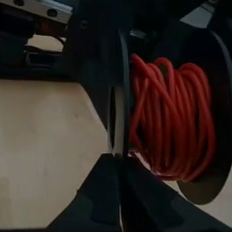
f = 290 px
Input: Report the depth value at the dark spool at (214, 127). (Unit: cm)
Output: 10.7 cm
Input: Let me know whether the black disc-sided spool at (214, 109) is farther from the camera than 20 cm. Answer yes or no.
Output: No
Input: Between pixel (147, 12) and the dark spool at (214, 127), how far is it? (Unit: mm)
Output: 110 mm
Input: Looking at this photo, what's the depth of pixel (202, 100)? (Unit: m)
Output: 0.106 m
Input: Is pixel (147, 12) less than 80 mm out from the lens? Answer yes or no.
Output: No
